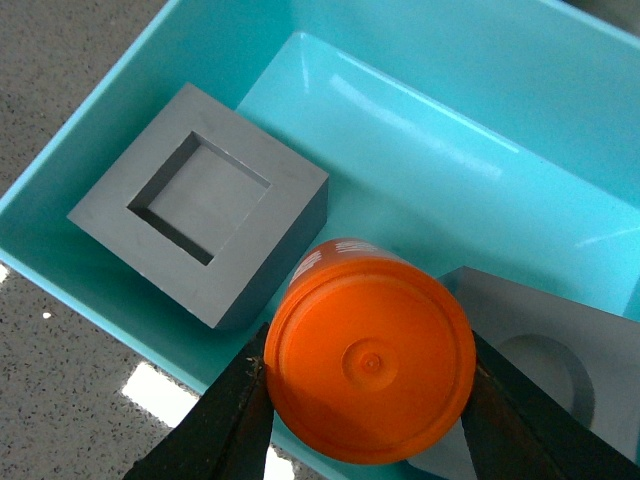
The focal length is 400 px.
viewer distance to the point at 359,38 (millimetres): 277
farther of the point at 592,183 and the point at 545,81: point at 592,183
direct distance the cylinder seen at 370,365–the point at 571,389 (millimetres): 141
